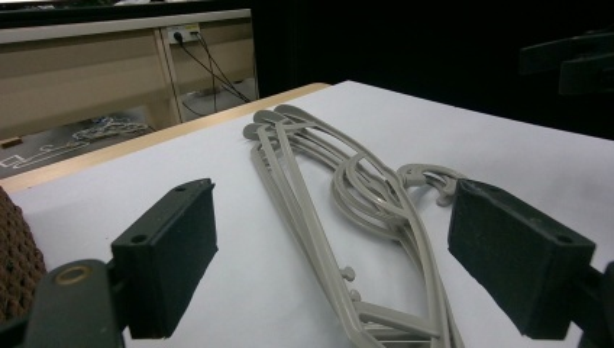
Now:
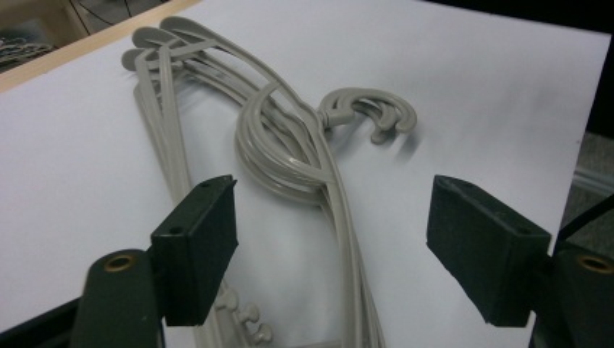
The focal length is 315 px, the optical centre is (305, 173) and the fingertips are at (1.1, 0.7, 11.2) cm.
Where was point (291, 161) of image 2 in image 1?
[379, 200]
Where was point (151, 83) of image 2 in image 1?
[270, 145]
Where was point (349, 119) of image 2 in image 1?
[422, 182]
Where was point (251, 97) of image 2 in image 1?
[343, 162]
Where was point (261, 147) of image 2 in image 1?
[353, 191]
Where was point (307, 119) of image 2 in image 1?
[390, 178]
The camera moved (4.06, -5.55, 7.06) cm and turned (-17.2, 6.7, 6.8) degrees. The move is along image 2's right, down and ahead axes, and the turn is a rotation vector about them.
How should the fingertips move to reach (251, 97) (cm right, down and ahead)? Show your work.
Same point in image 1: (343, 162)
Lens distortion: small
With the camera's turn undone = (343, 162) rotated by (17.2, -6.7, -6.8) degrees = (299, 61)
Parallax in x = 299 - 251 = 48 px
Pixels from centre = 299 - 305 = -6 px
Depth = (focal length * move right - pixels from centre * move ahead) / parallax = (315 * 4.06 - (-6) * 7.06) / 48 = (1278.9 - (-42.36)) / 48 = 1321.26 / 48 = 27.5 cm
Right of the camera = (x - centre x) * depth / focal length = (251 - 305) * 27.5 / 315 = -4.7 cm
Down from the camera = (y - centre y) * depth / focal length = (97 - 173) * 27.5 / 315 = -6.6 cm
From the fingertips = (right, down, depth) - fingertips = (-4.7, -6.6, 27.5) - (1.1, 0.7, 11.2) = (-5.8, -7.3, 16.3) cm
Between the fingers? no
